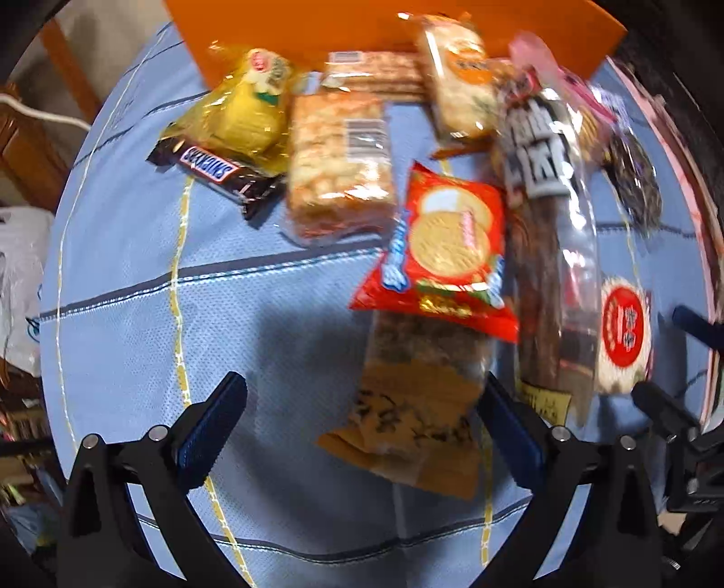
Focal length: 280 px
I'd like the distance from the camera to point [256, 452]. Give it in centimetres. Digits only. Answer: 11.6
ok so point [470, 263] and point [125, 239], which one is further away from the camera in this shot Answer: point [125, 239]
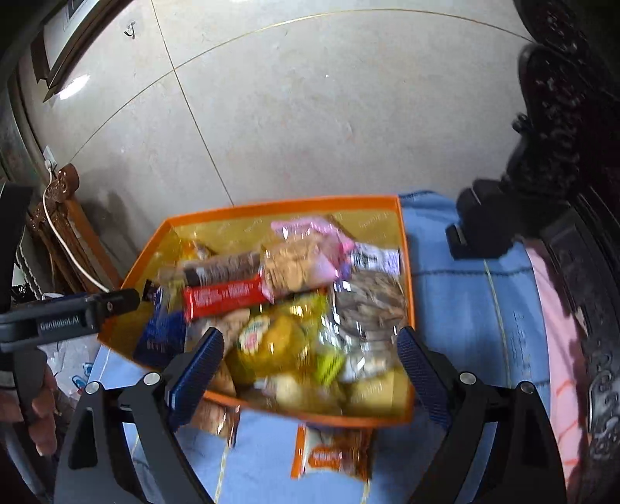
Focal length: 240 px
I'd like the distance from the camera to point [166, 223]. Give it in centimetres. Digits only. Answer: 31.4
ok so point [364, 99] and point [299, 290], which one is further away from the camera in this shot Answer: point [364, 99]
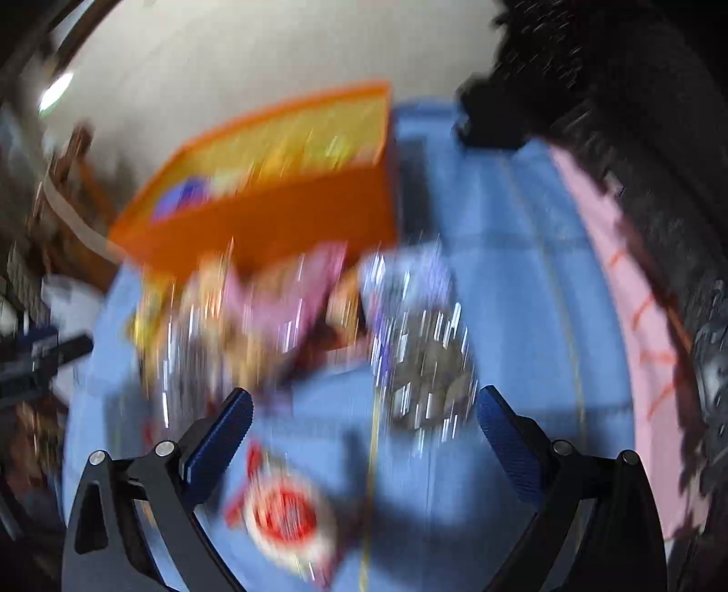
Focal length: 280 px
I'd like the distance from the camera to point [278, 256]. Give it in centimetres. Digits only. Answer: 23.6
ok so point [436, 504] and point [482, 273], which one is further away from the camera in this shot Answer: point [482, 273]
